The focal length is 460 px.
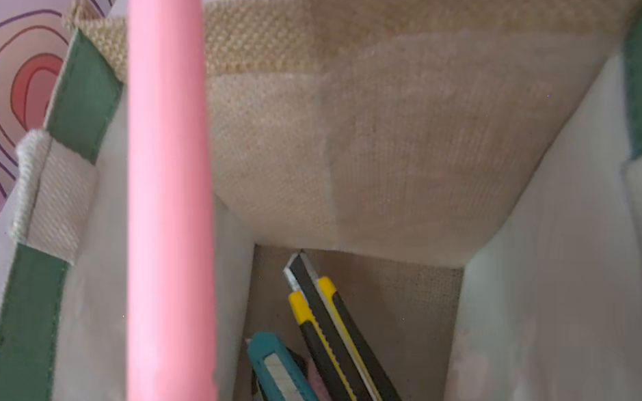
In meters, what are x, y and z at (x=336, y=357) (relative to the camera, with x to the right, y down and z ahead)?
(0.009, 0.099, 0.320)

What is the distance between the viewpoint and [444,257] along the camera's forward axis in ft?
1.065

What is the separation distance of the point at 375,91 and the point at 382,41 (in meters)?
0.022

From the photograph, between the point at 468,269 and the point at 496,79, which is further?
the point at 468,269

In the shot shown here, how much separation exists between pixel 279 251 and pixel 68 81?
22.9cm

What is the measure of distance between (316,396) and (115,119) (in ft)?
0.712

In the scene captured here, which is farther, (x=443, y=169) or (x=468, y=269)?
(x=468, y=269)

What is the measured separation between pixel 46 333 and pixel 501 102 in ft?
0.596

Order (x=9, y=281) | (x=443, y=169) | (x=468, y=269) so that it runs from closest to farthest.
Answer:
1. (x=9, y=281)
2. (x=443, y=169)
3. (x=468, y=269)

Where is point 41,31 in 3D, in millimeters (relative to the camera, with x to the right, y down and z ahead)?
(-329, -194, 509)

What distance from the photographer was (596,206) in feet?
0.553

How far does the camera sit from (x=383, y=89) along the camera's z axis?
18.6cm

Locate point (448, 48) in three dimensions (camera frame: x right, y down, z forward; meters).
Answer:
(0.035, -0.042, 0.170)

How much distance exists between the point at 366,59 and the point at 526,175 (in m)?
0.091

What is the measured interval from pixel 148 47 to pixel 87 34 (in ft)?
0.359

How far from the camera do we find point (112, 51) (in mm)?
174

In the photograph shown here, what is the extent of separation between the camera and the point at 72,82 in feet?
0.547

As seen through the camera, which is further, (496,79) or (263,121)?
(263,121)

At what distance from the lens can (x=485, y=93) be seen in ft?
0.612

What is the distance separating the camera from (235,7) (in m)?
0.155

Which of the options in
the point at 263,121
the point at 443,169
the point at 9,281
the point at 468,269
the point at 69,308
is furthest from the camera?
the point at 468,269

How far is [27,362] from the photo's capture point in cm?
14.6

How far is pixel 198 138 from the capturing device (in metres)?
0.081
